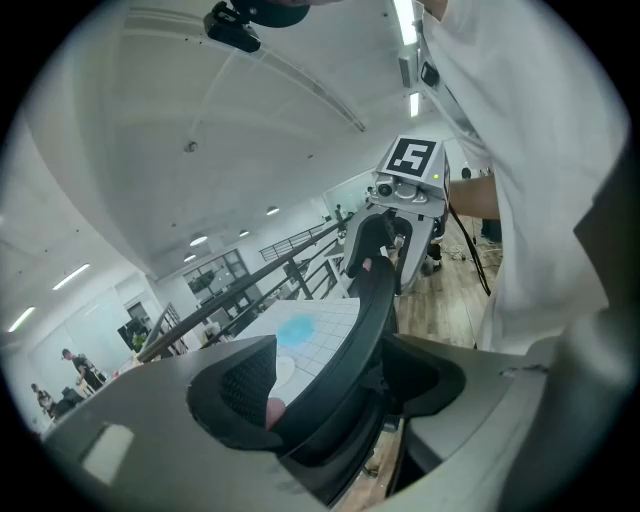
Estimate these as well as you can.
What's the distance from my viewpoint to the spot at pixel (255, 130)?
225.8cm
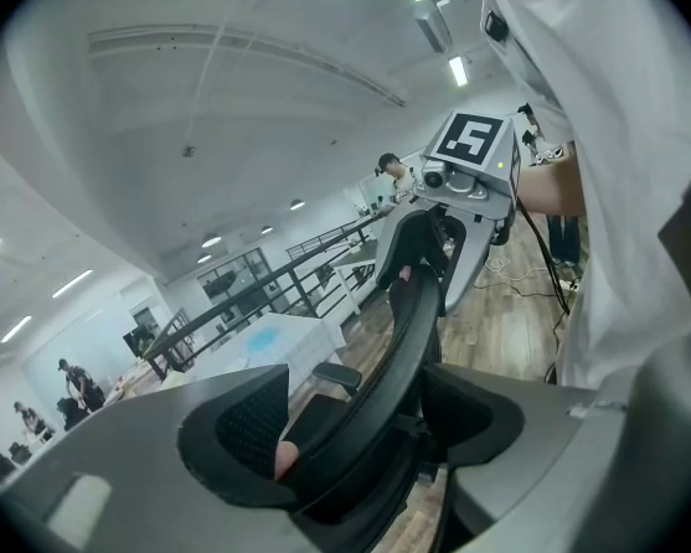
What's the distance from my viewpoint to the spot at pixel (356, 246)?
230.7cm
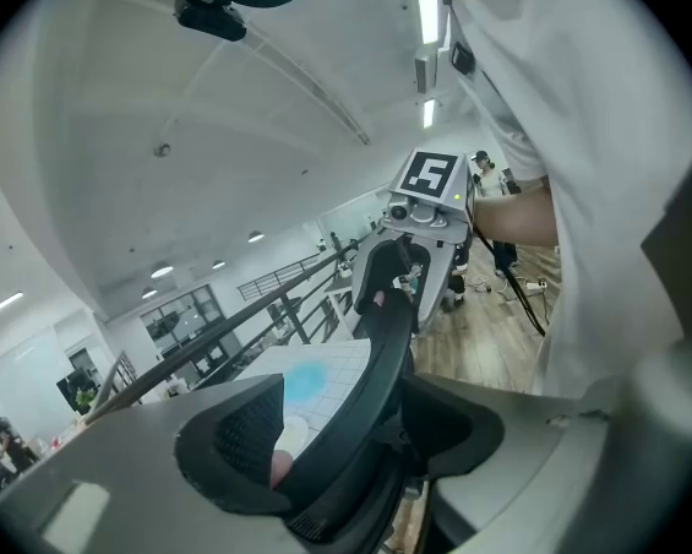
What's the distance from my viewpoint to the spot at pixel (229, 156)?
241.3cm
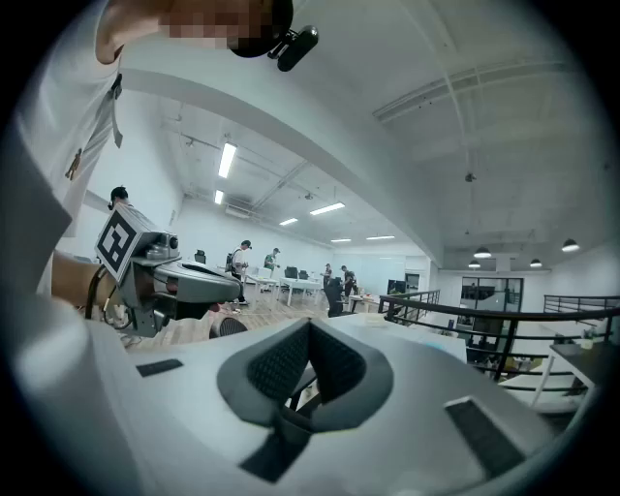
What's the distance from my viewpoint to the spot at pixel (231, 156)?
208.2cm
